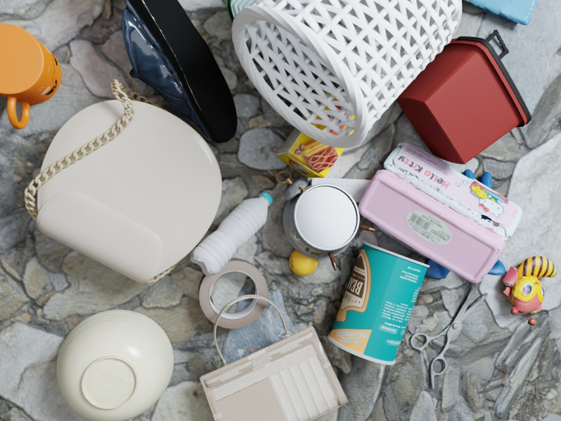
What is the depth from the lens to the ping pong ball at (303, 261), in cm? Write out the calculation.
Edge pixels: (289, 257), (315, 269)
Physical span across the view ≈ 4.1 cm
Span in pixels = √((315 − 289)² + (269 − 257)²) = 29 px
Focal length ≈ 570 px
Distance = focal length × physical span ÷ span in pixels = 570 × 4.1 ÷ 29 = 80.6 cm
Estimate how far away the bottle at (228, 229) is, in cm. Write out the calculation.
Edge pixels: (199, 266), (270, 196)
Physical span across the view ≈ 13.5 cm
Span in pixels = √((270 − 199)² + (266 − 196)²) = 100 px
Distance = focal length × physical span ÷ span in pixels = 570 × 13.5 ÷ 100 = 77.0 cm
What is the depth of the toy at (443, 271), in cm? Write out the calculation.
Edge pixels: (488, 171), (488, 274)
Physical span across the view ≈ 15.2 cm
Span in pixels = 274 − 171 = 103 px
Distance = focal length × physical span ÷ span in pixels = 570 × 15.2 ÷ 103 = 84.1 cm
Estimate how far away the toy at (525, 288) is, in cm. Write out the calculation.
Edge pixels: (530, 256), (530, 314)
Physical span across the view ≈ 8.9 cm
Span in pixels = 314 − 256 = 58 px
Distance = focal length × physical span ÷ span in pixels = 570 × 8.9 ÷ 58 = 87.5 cm
